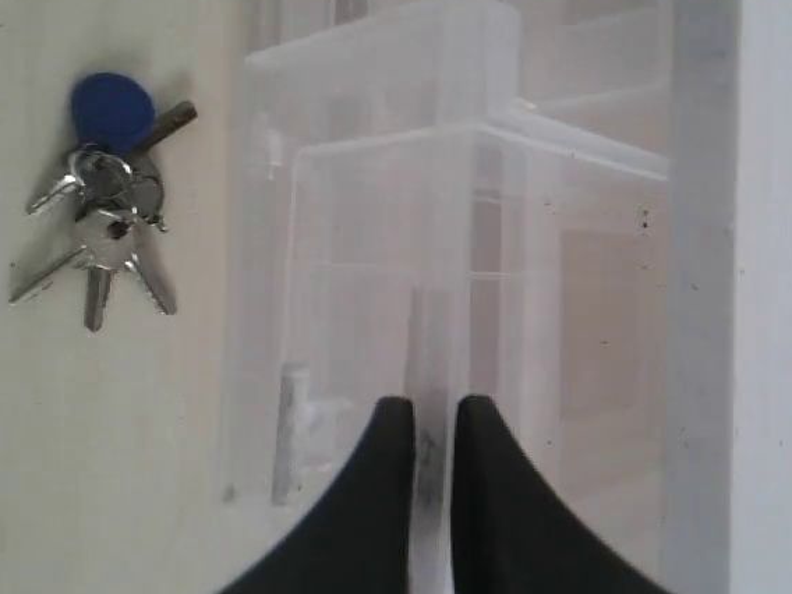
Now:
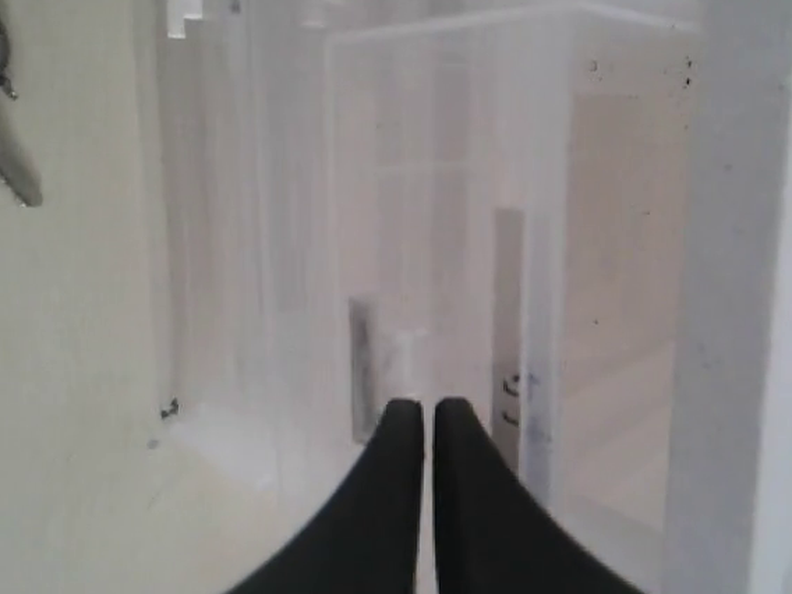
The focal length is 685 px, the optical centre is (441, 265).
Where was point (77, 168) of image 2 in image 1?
[203, 285]
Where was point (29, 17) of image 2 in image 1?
[181, 173]
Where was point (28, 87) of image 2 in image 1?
[175, 224]
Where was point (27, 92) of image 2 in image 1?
[174, 228]
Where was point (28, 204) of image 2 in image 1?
[166, 313]
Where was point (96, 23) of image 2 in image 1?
[227, 176]
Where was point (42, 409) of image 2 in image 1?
[157, 482]
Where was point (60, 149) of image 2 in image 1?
[193, 271]
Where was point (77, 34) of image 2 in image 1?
[213, 185]
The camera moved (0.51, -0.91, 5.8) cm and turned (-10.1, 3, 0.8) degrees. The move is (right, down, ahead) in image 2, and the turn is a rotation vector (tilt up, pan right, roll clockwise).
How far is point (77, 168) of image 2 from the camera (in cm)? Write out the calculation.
In image 1: (203, 285)
Lens distortion: small
With the camera's turn undone = (203, 285) rotated by (10.1, -3, -0.8) degrees = (159, 166)
Shift in x = 159 - 77 = 82 px
Pixels from centre = 159 - 441 = -282 px
Depth = (focal length * move right - pixels from centre * move ahead) / shift = (685 * 0.51 - (-282) * 5.8) / 82 = (349.35 - (-1635.6)) / 82 = 1984.95 / 82 = 24.2 cm
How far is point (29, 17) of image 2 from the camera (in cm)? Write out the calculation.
In image 1: (181, 173)
Lens distortion: small
With the camera's turn undone = (181, 173) rotated by (10.1, -3, -0.8) degrees = (125, 46)
Shift in x = 125 - 29 = 96 px
Pixels from centre = 125 - 441 = -316 px
Depth = (focal length * move right - pixels from centre * move ahead) / shift = (685 * 0.51 - (-316) * 5.8) / 96 = (349.35 - (-1832.8)) / 96 = 2182.15 / 96 = 22.7 cm
